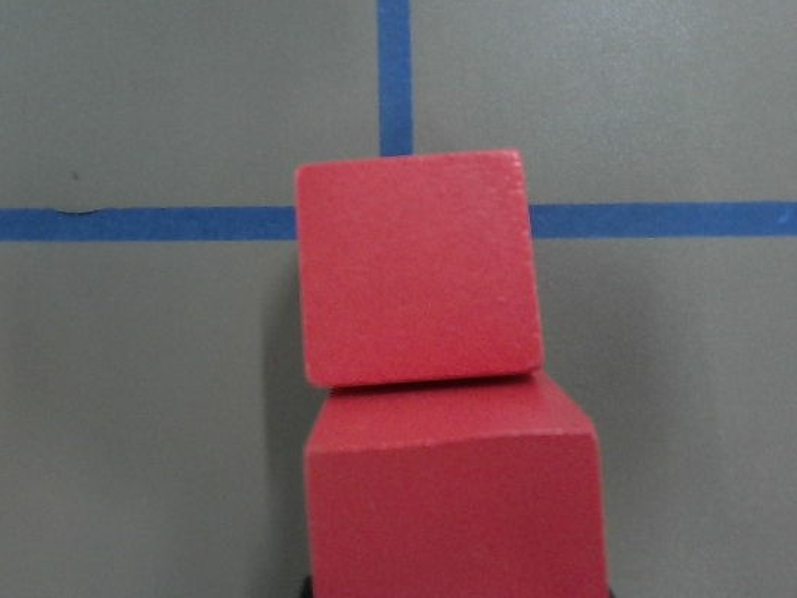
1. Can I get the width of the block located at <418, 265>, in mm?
My estimate is 51 mm.
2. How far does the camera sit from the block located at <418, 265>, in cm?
Estimated at 15.0 cm.
